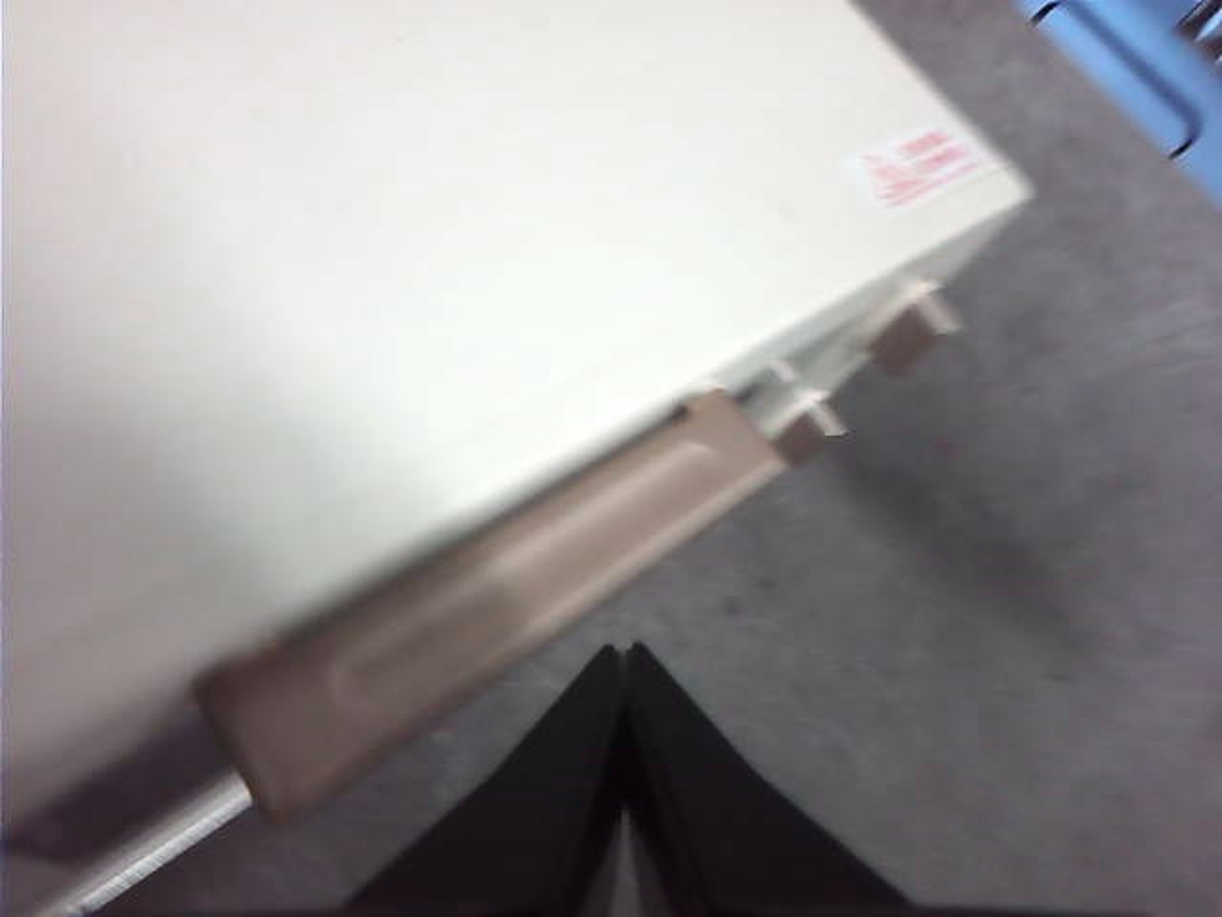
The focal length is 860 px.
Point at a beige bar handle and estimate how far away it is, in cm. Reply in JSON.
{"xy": [514, 593], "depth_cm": 17.6}
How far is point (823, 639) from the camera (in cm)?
42.1
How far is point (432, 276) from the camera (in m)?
0.188
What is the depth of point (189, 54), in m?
0.194
